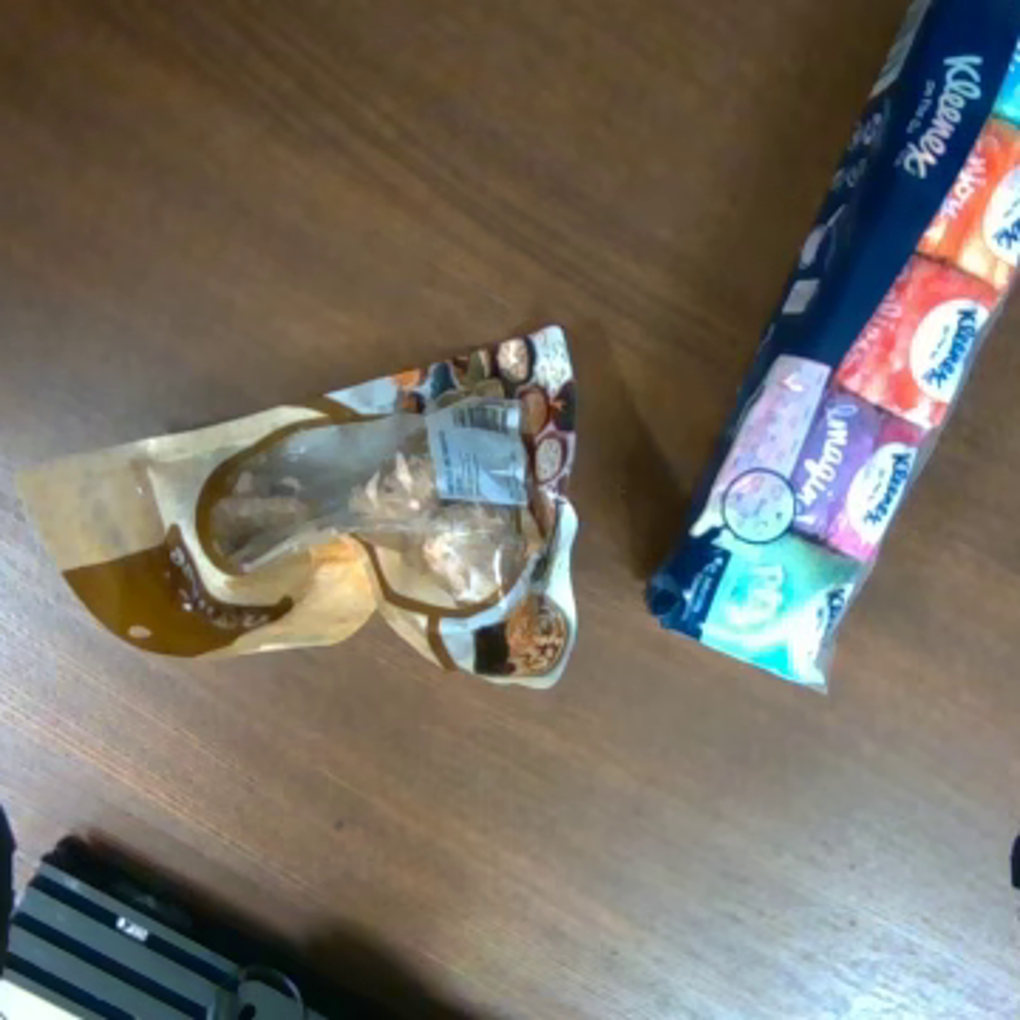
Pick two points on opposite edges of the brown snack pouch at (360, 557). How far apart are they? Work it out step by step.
Physical size: about 17.7 cm
Endpoints: (106, 626), (568, 501)
Apparent size = sqrt((568 - 106)^2 + (626 - 501)^2) = 479 px
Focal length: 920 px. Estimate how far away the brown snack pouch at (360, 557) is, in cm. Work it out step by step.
Depth = focal length * physical size / apparent size = 920 * 17.7 / 479 = 34.0 cm
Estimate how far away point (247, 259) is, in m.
0.379
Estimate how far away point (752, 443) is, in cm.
33.2
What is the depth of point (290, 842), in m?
0.414
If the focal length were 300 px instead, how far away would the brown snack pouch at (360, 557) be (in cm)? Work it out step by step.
Depth = focal length * physical size / apparent size = 300 * 17.7 / 479 = 11.1 cm
